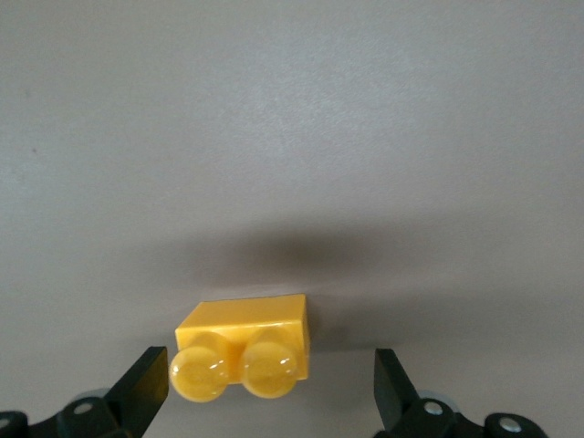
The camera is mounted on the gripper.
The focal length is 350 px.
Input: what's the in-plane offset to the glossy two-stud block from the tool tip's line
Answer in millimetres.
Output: Left by 9 mm / up by 9 mm
